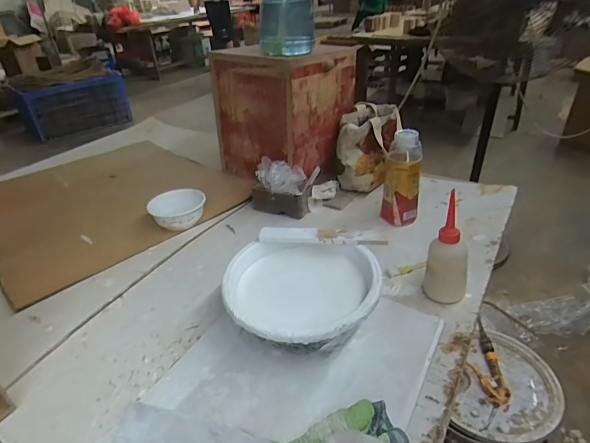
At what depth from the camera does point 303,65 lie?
798 mm

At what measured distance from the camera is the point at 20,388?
512 millimetres

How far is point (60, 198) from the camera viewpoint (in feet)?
3.148

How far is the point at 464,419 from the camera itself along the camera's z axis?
2.791 ft

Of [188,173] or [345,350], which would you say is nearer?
[345,350]

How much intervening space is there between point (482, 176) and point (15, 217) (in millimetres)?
2662

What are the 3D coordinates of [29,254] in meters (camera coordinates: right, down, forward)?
(-0.514, 0.063, 0.750)

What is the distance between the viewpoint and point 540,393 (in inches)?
34.86

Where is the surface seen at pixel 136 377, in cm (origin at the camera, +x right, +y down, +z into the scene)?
(-21.5, 21.2, 52.5)

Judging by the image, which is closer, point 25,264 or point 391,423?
point 391,423

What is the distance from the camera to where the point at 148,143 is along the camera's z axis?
128.0 cm

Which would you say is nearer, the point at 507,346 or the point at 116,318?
the point at 116,318

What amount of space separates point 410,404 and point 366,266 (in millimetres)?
189

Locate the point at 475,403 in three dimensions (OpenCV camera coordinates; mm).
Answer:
(409, 413, 879)

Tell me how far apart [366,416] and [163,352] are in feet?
0.989

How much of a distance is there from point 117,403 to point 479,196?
2.679 ft

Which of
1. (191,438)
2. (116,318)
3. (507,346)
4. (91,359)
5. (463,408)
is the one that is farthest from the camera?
(507,346)

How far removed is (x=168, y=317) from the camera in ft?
2.009

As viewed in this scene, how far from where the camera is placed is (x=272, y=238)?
0.611 m

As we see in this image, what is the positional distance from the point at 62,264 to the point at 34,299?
89 mm

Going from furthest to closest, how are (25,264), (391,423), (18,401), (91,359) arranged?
(25,264) > (91,359) > (18,401) > (391,423)

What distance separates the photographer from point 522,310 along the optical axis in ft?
4.701

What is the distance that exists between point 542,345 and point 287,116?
1.106 metres
